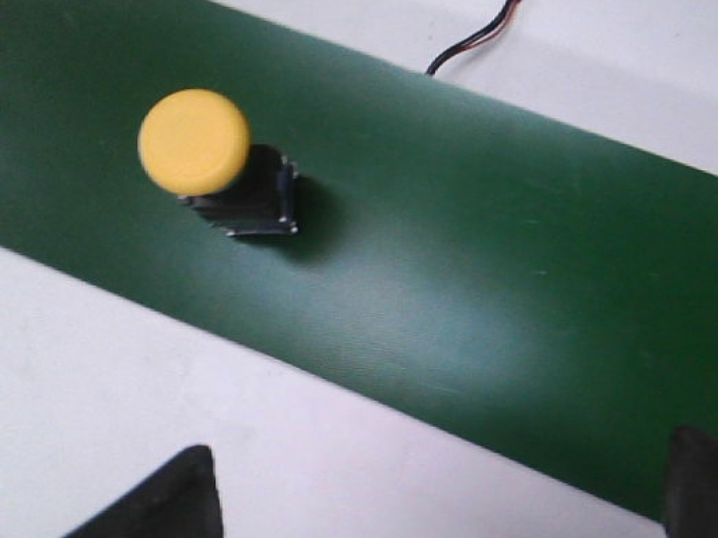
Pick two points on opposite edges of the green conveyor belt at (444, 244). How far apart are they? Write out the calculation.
Physical size ~ 14.2 cm
Opposite edges: (390, 403), (495, 101)
Apparent size = sqrt((495 - 390)**2 + (403 - 101)**2) = 320 px
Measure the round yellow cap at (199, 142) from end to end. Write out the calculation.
Physical size ~ 3.5 cm
Opposite edges: (139, 142), (249, 142)
Apparent size = 249 - 139 = 110 px
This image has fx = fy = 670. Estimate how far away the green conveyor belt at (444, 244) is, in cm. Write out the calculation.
Distance = focal length * physical size / apparent size = 670 * 14.2 / 320 = 29.7 cm
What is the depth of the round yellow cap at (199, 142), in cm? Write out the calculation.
Distance = focal length * physical size / apparent size = 670 * 3.5 / 110 = 21.3 cm
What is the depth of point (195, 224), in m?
0.306
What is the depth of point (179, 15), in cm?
32.4
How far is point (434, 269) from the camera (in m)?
0.295
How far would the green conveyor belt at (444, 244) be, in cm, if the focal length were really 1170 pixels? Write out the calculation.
Distance = focal length * physical size / apparent size = 1170 * 14.2 / 320 = 51.9 cm
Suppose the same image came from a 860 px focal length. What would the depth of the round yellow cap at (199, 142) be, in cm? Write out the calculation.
Distance = focal length * physical size / apparent size = 860 * 3.5 / 110 = 27.4 cm
